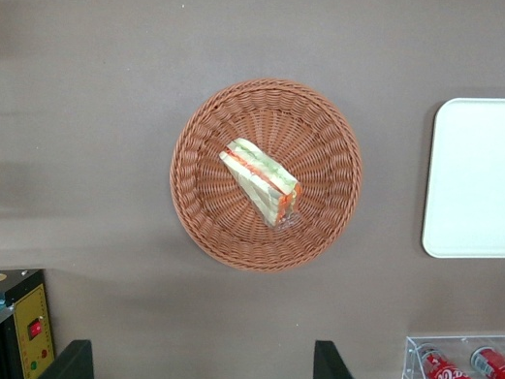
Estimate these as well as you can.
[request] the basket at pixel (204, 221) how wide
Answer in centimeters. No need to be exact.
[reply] 29 centimeters or so.
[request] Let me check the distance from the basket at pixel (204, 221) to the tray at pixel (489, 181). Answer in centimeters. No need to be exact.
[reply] About 48 centimeters apart.
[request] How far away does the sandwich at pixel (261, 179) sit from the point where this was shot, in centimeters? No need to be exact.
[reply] The camera is 53 centimeters from the sandwich at pixel (261, 179).
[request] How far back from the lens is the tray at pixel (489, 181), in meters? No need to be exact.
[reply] Its depth is about 0.63 meters.
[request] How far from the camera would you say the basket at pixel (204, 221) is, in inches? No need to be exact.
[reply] It's about 24 inches away.
